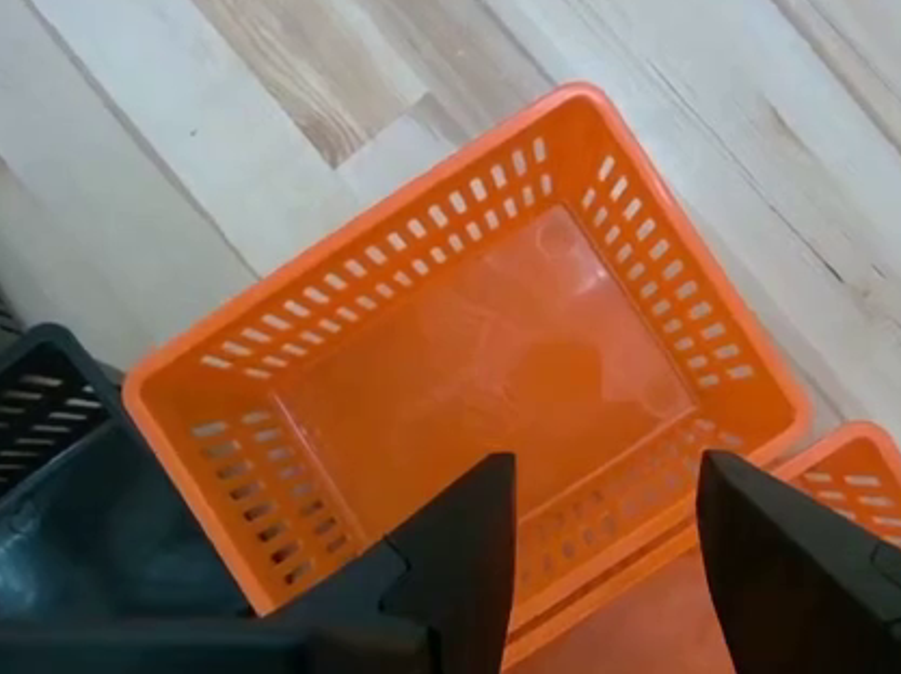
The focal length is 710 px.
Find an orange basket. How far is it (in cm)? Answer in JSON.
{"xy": [515, 316], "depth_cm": 24.1}
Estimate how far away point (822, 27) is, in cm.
24.3
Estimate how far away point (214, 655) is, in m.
0.034
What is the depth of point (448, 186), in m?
0.185
